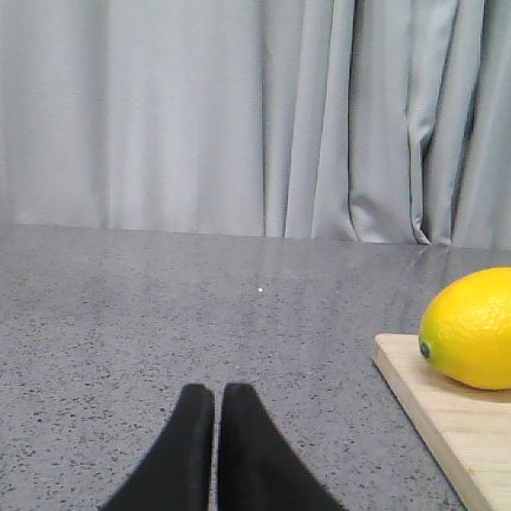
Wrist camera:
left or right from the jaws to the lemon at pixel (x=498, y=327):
right
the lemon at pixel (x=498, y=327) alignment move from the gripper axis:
right: 0.15 m; down: 0.07 m
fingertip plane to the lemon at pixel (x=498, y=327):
0.17 m
